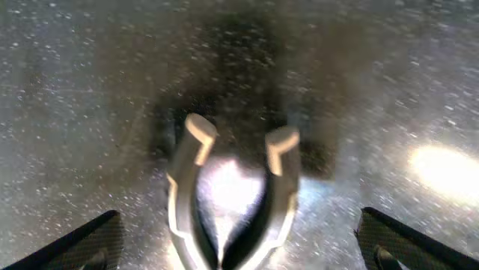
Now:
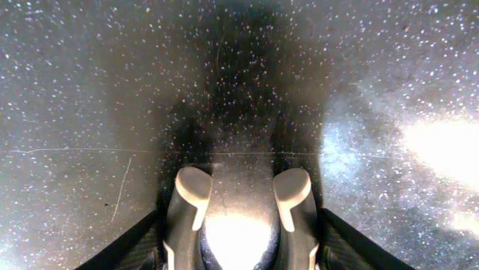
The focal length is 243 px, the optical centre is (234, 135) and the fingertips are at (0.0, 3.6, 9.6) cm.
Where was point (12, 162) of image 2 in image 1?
[41, 99]
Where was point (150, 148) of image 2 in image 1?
[161, 98]
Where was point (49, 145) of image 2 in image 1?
[76, 87]
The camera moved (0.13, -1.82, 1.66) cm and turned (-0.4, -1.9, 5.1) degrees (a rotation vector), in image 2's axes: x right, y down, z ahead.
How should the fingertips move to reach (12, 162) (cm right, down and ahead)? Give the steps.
Match in image 1: (41, 99)
Lens distortion: small
Corrected for the turn = (41, 99) rotated by (0.4, 1.9, -5.1) degrees = (51, 115)
Disparity in y = 115 - 162 = -47 px
Pixels from centre = 115 - 135 = -20 px
Depth = (focal length * move down - pixels from centre * move ahead) / disparity = (243 * (-1.82) - (-20) * 1.66) / (-47) = (-442.26 - (-33.2)) / (-47) = -409.06 / (-47) = 8.7 cm
Right of the camera = (x - centre x) * depth / focal length = (12 - 234) * 8.7 / 243 = -7.9 cm
Down from the camera = (y - centre y) * depth / focal length = (162 - 135) * 8.7 / 243 = 1.0 cm
From the fingertips = (right, down, depth) - fingertips = (-7.9, 1.0, 8.7) - (0.0, 3.6, 9.6) = (-7.9, -2.6, -0.9) cm
If I closed now, would that point be between the fingertips? no
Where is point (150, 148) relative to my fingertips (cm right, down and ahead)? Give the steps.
Match in image 1: (161, 98)
Lens distortion: small
Corrected for the turn = (161, 98) rotated by (0.4, 1.9, -5.1) degrees = (167, 103)
Disparity in y = 103 - 148 = -45 px
Pixels from centre = 103 - 135 = -32 px
Depth = (focal length * move down - pixels from centre * move ahead) / disparity = (243 * (-1.82) - (-32) * 1.66) / (-45) = (-442.26 - (-53.12)) / (-45) = -389.14 / (-45) = 8.6 cm
Right of the camera = (x - centre x) * depth / focal length = (150 - 234) * 8.6 / 243 = -3.0 cm
Down from the camera = (y - centre y) * depth / focal length = (148 - 135) * 8.6 / 243 = 0.5 cm
From the fingertips = (right, down, depth) - fingertips = (-3.0, 0.5, 8.6) - (0.0, 3.6, 9.6) = (-3.0, -3.1, -1.0) cm
If I closed now, would that point be between the fingertips? no
